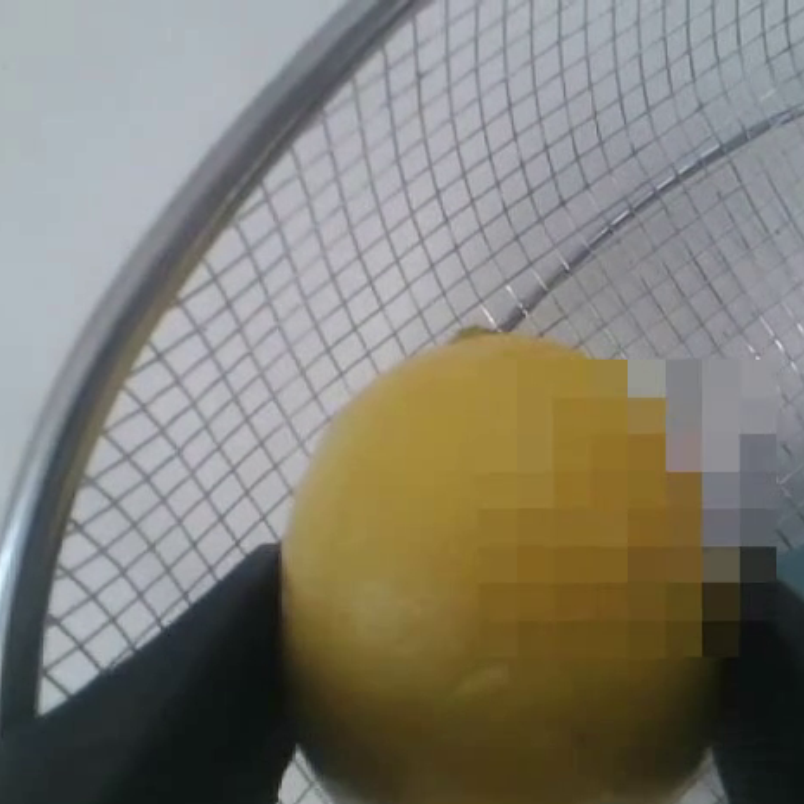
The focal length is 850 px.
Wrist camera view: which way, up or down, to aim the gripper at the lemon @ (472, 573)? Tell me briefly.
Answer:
Direction: up.
